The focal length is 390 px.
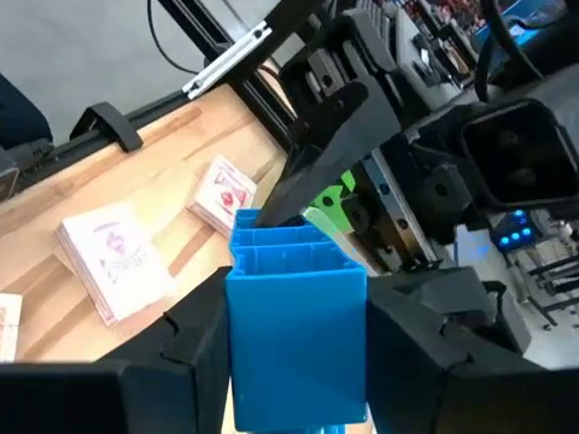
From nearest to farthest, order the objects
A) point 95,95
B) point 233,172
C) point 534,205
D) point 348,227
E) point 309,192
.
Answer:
1. point 309,192
2. point 534,205
3. point 233,172
4. point 348,227
5. point 95,95

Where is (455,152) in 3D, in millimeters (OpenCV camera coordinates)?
(77, -30, 191)

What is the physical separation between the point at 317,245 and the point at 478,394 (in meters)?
0.057

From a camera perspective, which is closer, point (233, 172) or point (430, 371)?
point (430, 371)

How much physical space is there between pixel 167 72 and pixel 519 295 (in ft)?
15.896

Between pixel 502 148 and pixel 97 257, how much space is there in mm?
287

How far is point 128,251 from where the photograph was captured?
1.084 ft

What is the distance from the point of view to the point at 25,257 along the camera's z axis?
0.282 meters

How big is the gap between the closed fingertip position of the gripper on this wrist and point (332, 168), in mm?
67

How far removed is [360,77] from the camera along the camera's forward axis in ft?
0.564

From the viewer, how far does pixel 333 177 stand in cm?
16.2

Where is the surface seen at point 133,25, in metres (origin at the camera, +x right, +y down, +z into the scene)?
(-0.798, -0.976, 1.931)

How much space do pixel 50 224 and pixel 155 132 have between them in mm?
183

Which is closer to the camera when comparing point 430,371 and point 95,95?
point 430,371

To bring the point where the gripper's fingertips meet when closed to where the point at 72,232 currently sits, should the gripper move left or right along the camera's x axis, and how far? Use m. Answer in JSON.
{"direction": "left", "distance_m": 0.175}

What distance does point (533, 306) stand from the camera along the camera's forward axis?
507.5 cm

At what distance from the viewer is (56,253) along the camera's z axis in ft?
0.986

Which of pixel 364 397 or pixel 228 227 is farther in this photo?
pixel 228 227

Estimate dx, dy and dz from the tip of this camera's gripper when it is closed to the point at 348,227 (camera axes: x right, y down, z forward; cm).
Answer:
(7.7, -0.5, 43.3)

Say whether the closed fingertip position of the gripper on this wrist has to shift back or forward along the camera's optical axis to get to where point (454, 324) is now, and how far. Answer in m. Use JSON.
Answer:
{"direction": "back", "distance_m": 0.034}

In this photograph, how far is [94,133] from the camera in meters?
0.385

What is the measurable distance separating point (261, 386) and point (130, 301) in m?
0.256

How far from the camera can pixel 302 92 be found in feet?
0.693

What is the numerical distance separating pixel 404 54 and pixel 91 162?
870mm

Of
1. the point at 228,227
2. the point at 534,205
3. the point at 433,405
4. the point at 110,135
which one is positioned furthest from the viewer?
the point at 228,227

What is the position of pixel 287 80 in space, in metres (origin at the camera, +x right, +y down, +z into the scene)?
(-0.001, -0.073, 0.210)

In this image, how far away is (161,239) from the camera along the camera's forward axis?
0.384 metres
